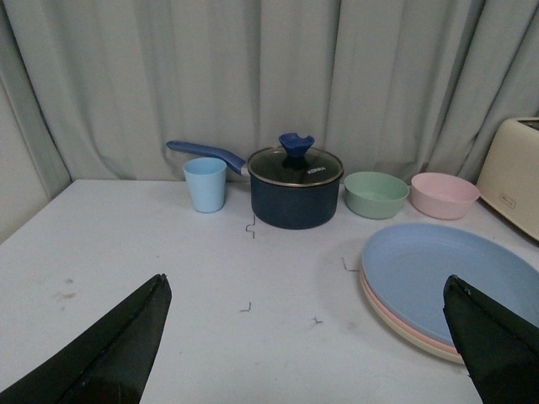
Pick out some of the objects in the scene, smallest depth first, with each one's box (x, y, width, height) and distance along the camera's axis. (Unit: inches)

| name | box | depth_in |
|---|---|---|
| blue plate | [362, 224, 177, 122] | 18.9 |
| light blue cup | [184, 157, 43, 56] | 22.5 |
| dark blue saucepan | [167, 133, 177, 97] | 22.5 |
| cream toaster | [477, 118, 62, 122] | 23.5 |
| pink bowl | [411, 173, 69, 47] | 26.7 |
| green bowl | [344, 172, 65, 47] | 26.8 |

